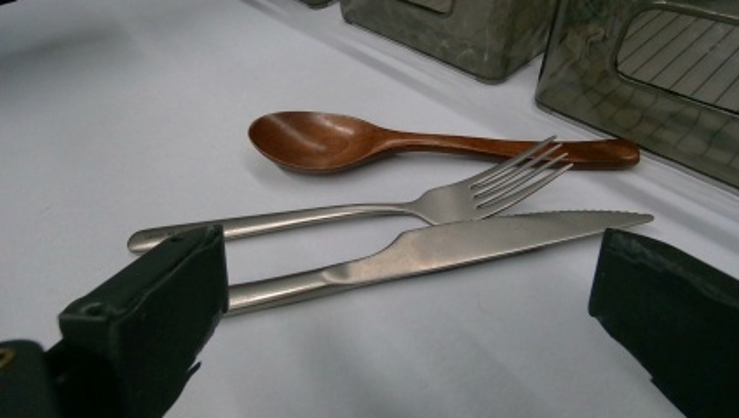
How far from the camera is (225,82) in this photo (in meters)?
0.259

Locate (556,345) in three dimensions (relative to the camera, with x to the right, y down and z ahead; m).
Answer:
(0.062, 0.045, 0.125)

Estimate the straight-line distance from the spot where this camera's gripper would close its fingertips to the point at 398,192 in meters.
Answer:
0.065

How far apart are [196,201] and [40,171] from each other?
4.39 inches

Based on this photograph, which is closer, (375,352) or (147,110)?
(375,352)

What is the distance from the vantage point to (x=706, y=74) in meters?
0.142

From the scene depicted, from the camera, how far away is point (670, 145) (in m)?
0.165

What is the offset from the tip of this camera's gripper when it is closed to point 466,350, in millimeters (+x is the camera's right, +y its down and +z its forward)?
(24, 41, 15)

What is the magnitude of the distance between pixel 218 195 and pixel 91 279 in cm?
6.5

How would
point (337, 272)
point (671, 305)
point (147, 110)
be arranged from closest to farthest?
1. point (671, 305)
2. point (337, 272)
3. point (147, 110)

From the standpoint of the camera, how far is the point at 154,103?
25.3 cm

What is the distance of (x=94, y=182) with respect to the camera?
0.681ft

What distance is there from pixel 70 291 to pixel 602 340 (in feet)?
0.685

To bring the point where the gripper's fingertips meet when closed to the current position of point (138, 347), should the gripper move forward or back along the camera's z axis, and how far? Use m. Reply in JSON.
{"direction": "back", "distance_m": 0.056}

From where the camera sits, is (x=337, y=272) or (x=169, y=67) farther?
(x=169, y=67)

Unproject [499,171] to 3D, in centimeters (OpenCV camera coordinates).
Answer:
(5.9, -1.7, 17.1)

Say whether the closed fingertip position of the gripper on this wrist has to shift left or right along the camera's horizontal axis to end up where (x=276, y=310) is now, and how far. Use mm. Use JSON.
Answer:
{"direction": "left", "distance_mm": 44}

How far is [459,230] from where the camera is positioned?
0.155 metres

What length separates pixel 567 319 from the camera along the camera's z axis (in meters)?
0.129

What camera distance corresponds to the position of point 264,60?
0.895ft

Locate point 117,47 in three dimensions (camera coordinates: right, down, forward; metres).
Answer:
(-0.212, -0.136, 0.317)

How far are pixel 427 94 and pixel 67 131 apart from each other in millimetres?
231

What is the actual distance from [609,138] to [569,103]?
2.6 cm

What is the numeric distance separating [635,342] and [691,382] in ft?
0.033

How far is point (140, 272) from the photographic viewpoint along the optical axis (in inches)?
2.49

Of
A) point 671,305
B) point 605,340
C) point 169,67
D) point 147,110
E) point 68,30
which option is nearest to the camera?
point 671,305
